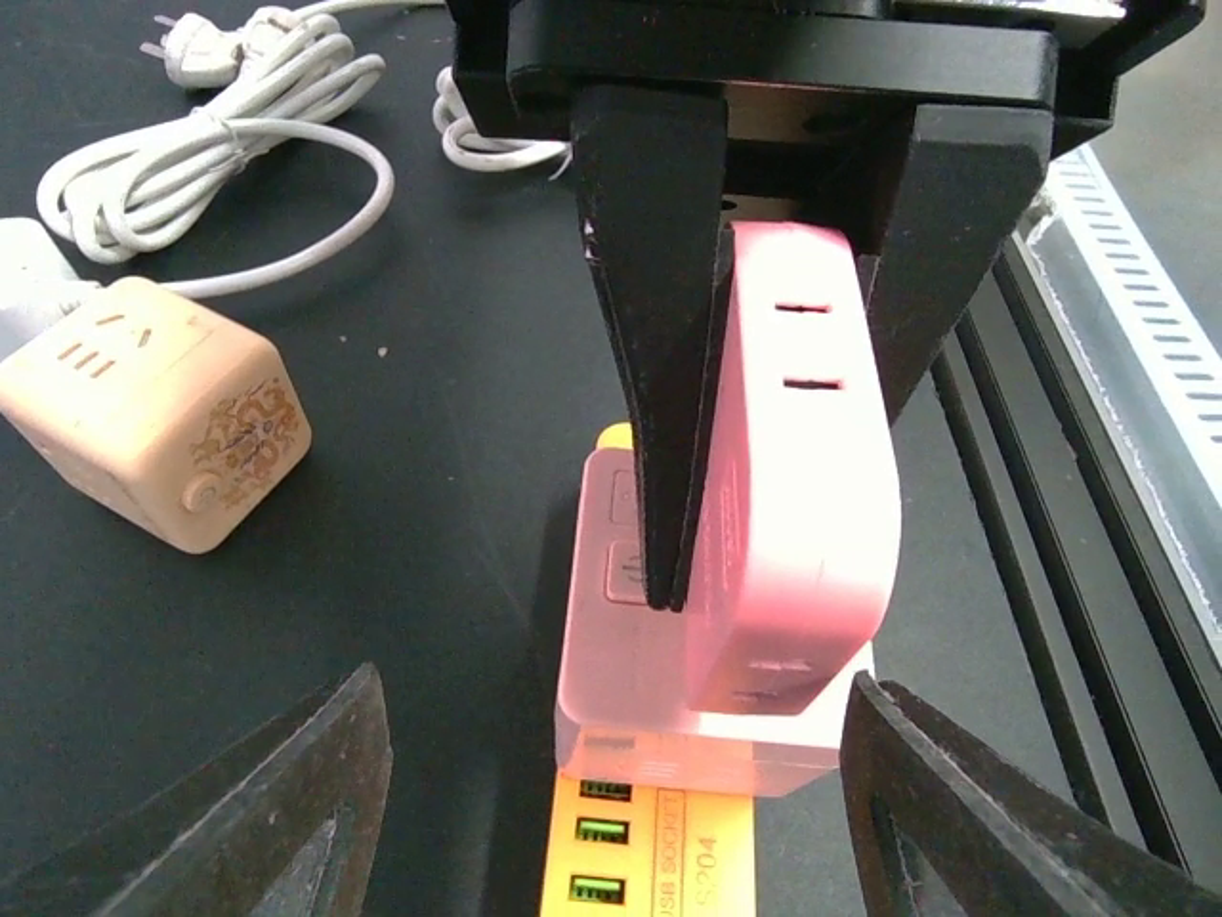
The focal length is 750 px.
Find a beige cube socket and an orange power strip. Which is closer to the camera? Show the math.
Beige cube socket: at (155, 409), depth ≈ 20.2 cm
Orange power strip: at (631, 841), depth ≈ 17.4 cm
Compare the depths: 17.4 < 20.2
Closer: orange power strip
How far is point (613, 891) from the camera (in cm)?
16.8
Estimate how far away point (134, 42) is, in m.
0.41
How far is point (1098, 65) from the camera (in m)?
0.11
